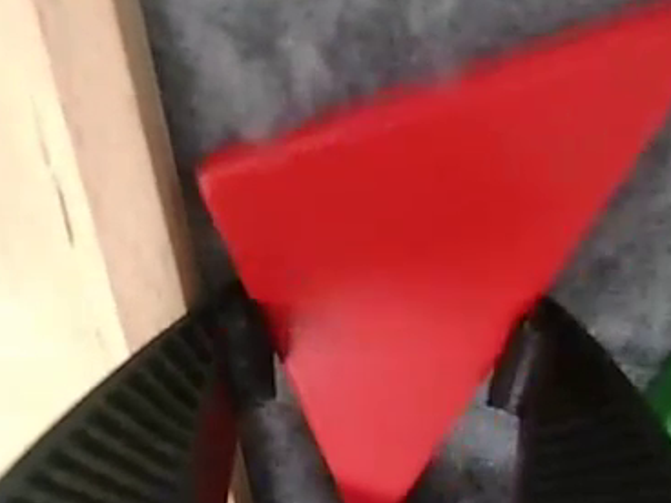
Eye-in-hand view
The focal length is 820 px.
In this image, the depth of the surface at 174,491 is roughly 8.8 centimetres.
The camera is separated from the surface at 453,223 by 10.6 centimetres.
The surface at 301,153 and the surface at 243,303 sit about 2.3 centimetres from each other.
The vector from the surface at 174,491 to the surface at 84,434 has a length of 1.3 centimetres.
